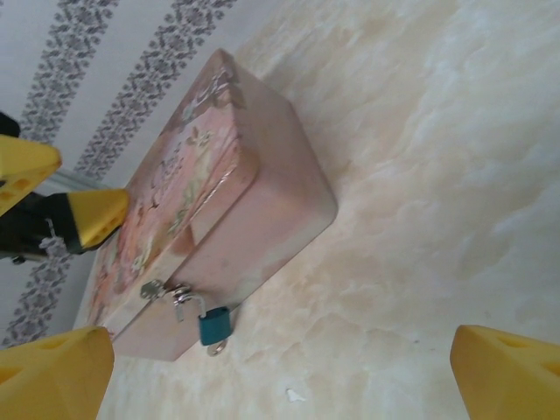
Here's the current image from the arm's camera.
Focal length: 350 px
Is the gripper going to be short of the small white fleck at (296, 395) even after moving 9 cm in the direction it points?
no
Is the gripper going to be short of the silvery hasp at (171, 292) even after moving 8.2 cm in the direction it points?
yes
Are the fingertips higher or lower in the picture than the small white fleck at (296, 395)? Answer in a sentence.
The fingertips are higher in the picture.
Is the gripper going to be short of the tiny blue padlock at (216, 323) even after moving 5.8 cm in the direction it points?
yes
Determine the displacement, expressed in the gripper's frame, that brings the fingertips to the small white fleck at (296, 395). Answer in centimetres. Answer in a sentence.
It's 0.9 cm to the right, 11.7 cm down and 7.0 cm forward in the gripper's frame.
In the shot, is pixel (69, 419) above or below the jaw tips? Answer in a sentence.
Pixel (69, 419) appears below the jaw tips in the shot.
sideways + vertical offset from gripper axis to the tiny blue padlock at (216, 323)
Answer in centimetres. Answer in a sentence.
Move the gripper 4.9 cm to the left and 11.8 cm down.
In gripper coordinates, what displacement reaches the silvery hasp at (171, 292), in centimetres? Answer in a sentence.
Move the gripper 7.8 cm to the left, 8.5 cm down and 12.7 cm forward.
